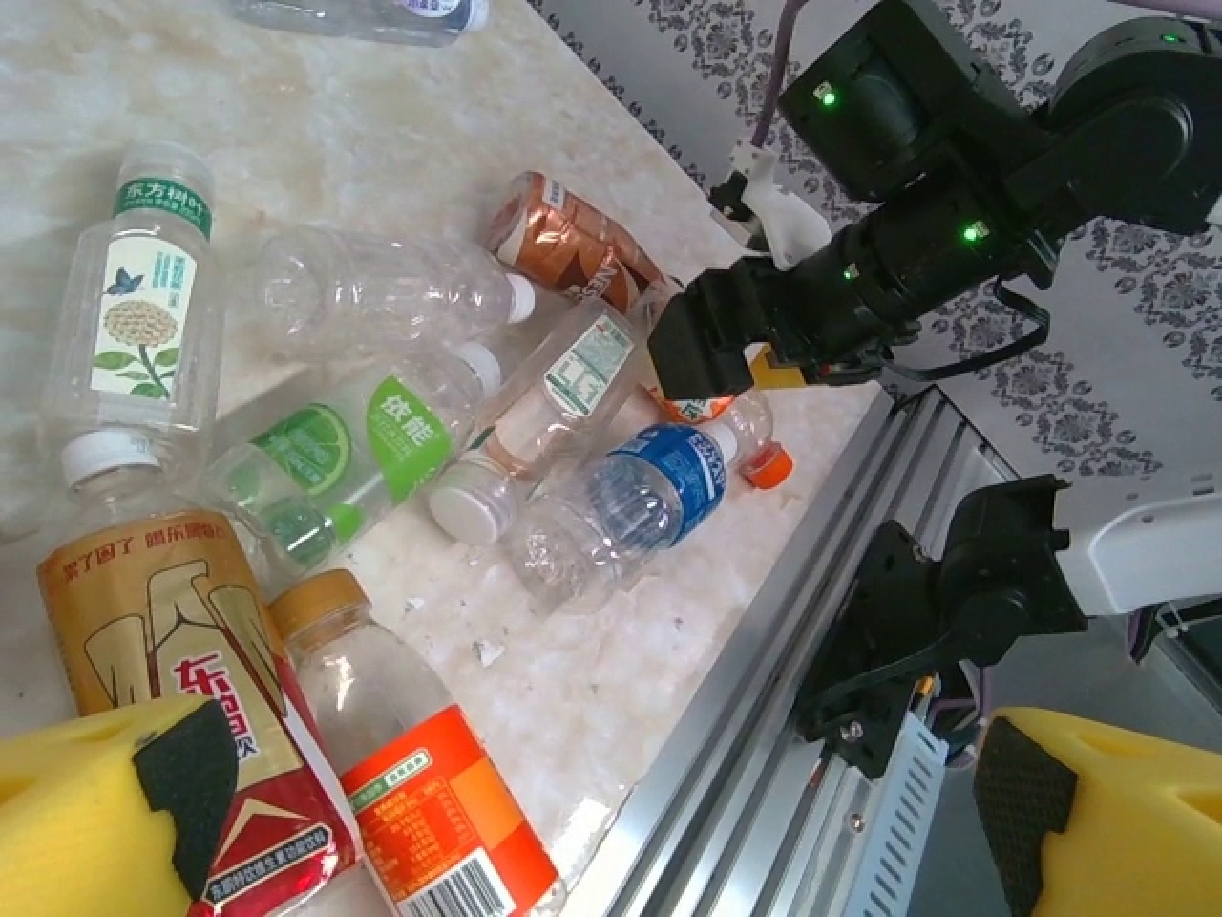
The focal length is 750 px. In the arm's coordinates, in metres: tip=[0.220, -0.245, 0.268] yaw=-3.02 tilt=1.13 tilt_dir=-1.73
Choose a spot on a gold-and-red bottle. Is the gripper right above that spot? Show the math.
Gold-and-red bottle: at (163, 660)
Going straight down, the gripper lands at: (284, 873)
Error right in the image: about -0.051 m
Error up in the image: about 0.058 m
Image right, in the arm's axes = (cos(yaw), sin(yaw)) = (cos(-3.02), sin(-3.02)) = (-0.993, -0.121)
Image up, in the arm's axes = (-sin(yaw), cos(yaw)) = (0.121, -0.993)
Move = error right * image right + error up * image up = -0.051 * (-0.993, -0.121) + 0.058 * (0.121, -0.993) = (0.058, -0.051) m
Goal = tip + move = (0.220, -0.245) + (0.058, -0.051) = (0.278, -0.296) m
Distance to move = sqrt(0.058^2 + (-0.051)^2) = 0.077 m
Lined up (within 0.02 m)? 0.077 >= 0.02, so no
